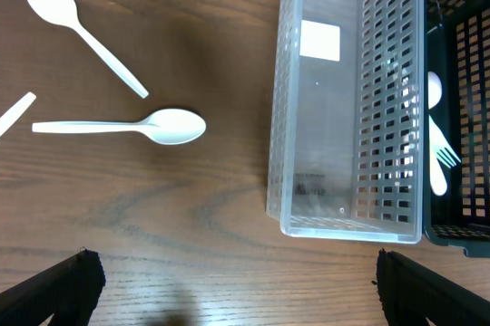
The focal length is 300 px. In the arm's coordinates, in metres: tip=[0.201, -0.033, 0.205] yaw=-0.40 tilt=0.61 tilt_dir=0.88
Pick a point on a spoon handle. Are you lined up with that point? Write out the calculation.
Spoon handle: pixel (112, 62)
Going straight down, the gripper lands at: (192, 221)
Gap right in the image ≈ -0.088 m
Gap up in the image ≈ 0.162 m
Image right, in the arm's axes = (cos(yaw), sin(yaw)) = (cos(-0.40), sin(-0.40)) = (0.921, -0.389)
Image up, in the arm's axes = (-sin(yaw), cos(yaw)) = (0.389, 0.921)
Move = gap right * image right + gap up * image up = -0.088 * (0.921, -0.389) + 0.162 * (0.389, 0.921) = (-0.018, 0.183) m
New position = tip + move = (0.201, -0.033) + (-0.018, 0.183) = (0.183, 0.150) m
Length of the move = sqrt((-0.018)^2 + 0.183^2) = 0.184 m
Lined up (within 0.02 m)? 0.184 >= 0.02, so no
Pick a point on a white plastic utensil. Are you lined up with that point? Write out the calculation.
White plastic utensil: pixel (9, 118)
Going straight down, the gripper lands at: (192, 221)
Gap right in the image ≈ -0.179 m
Gap up in the image ≈ 0.098 m
Image right, in the arm's axes = (cos(yaw), sin(yaw)) = (cos(-0.40), sin(-0.40)) = (0.921, -0.389)
Image up, in the arm's axes = (-sin(yaw), cos(yaw)) = (0.389, 0.921)
Move = gap right * image right + gap up * image up = -0.179 * (0.921, -0.389) + 0.098 * (0.389, 0.921) = (-0.127, 0.160) m
New position = tip + move = (0.201, -0.033) + (-0.127, 0.160) = (0.074, 0.127) m
Length of the move = sqrt((-0.127)^2 + 0.160^2) = 0.204 m
Lined up (within 0.02 m)? 0.204 >= 0.02, so no
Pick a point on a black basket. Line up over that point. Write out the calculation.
Black basket: pixel (475, 216)
Going straight down, the gripper lands at: (192, 221)
Gap right in the image ≈ 0.315 m
Gap up in the image ≈ 0.006 m
Image right, in the arm's axes = (cos(yaw), sin(yaw)) = (cos(-0.40), sin(-0.40)) = (0.921, -0.389)
Image up, in the arm's axes = (-sin(yaw), cos(yaw)) = (0.389, 0.921)
Move = gap right * image right + gap up * image up = 0.315 * (0.921, -0.389) + 0.006 * (0.389, 0.921) = (0.292, -0.117) m
New position = tip + move = (0.201, -0.033) + (0.292, -0.117) = (0.493, -0.150) m
Length of the move = sqrt(0.292^2 + (-0.117)^2) = 0.315 m
Already lined up (within 0.02 m)? 0.315 >= 0.02, so no
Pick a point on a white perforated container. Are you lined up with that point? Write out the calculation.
White perforated container: pixel (346, 170)
Going straight down, the gripper lands at: (192, 221)
Gap right in the image ≈ 0.175 m
Gap up in the image ≈ 0.058 m
Image right, in the arm's axes = (cos(yaw), sin(yaw)) = (cos(-0.40), sin(-0.40)) = (0.921, -0.389)
Image up, in the arm's axes = (-sin(yaw), cos(yaw)) = (0.389, 0.921)
Move = gap right * image right + gap up * image up = 0.175 * (0.921, -0.389) + 0.058 * (0.389, 0.921) = (0.184, -0.015) m
New position = tip + move = (0.201, -0.033) + (0.184, -0.015) = (0.385, -0.048) m
Length of the move = sqrt(0.184^2 + (-0.015)^2) = 0.185 m
Lined up (within 0.02 m)? 0.185 >= 0.02, so no
